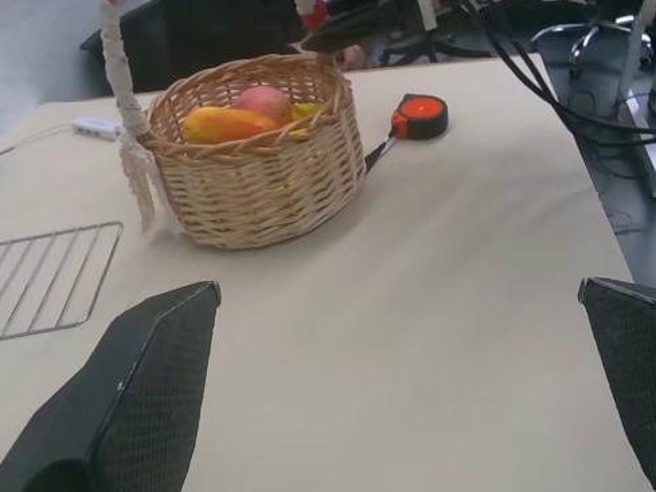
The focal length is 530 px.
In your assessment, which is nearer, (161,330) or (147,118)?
(161,330)

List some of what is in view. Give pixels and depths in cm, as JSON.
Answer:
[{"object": "basket", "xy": [258, 188], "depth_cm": 44.2}]

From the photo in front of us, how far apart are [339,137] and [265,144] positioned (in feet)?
0.221

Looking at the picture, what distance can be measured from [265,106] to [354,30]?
0.366ft

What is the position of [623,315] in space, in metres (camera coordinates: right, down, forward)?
(0.050, 0.012, 0.088)

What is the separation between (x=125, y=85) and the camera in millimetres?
414

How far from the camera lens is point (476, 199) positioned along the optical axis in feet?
1.644

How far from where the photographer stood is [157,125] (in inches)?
19.76

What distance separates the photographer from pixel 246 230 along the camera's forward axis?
0.467 metres

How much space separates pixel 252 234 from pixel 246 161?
0.240 ft

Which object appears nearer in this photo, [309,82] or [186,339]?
[186,339]

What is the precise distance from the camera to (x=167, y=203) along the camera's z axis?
480 millimetres

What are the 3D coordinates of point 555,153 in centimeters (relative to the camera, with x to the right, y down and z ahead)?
(23.3, -9.4, 53.8)

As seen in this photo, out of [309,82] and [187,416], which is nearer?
[187,416]

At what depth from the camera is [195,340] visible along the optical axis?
0.296 feet

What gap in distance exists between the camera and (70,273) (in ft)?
1.708

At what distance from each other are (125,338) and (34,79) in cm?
96.5

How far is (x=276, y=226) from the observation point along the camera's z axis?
0.468 m
